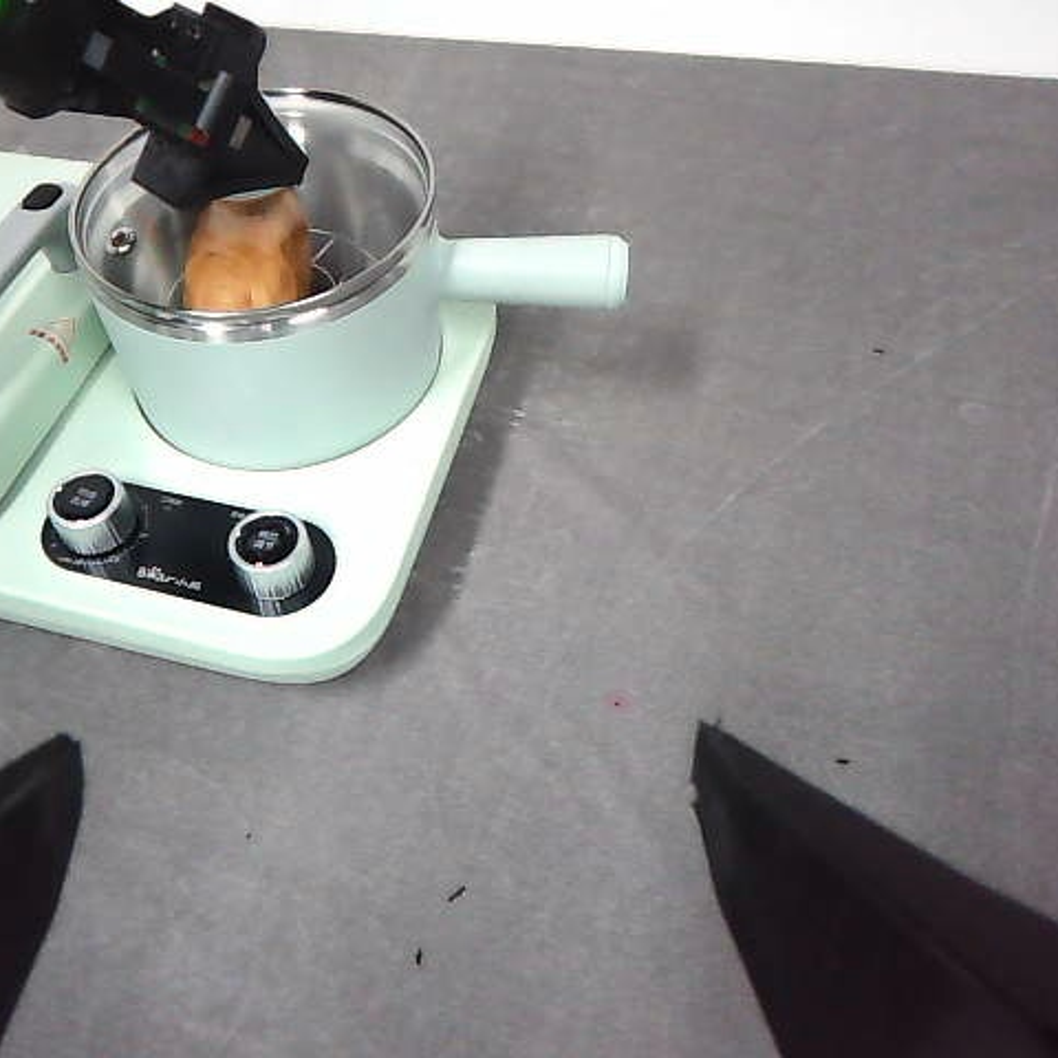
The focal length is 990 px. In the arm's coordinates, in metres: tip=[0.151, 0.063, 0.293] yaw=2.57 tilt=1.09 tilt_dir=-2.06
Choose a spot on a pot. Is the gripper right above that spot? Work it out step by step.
Pot: pixel (276, 397)
Where the gripper would land: below the image
Error right in the image ~ -0.072 m
Error up in the image ~ 0.252 m
Image right, in the arm's axes = (cos(yaw), sin(yaw)) = (cos(2.57), sin(2.57)) = (-0.841, 0.541)
Image up, in the arm's axes = (-sin(yaw), cos(yaw)) = (-0.541, -0.841)
Move = error right * image right + error up * image up = -0.072 * (-0.841, 0.541) + 0.252 * (-0.541, -0.841) = (-0.076, -0.251) m
Goal = tip + move = (0.151, 0.063) + (-0.076, -0.251) = (0.075, -0.188) m
Distance to move = sqrt((-0.076)**2 + (-0.251)**2) = 0.262 m
Lined up (within 0.02 m)? 0.262 >= 0.02, so no
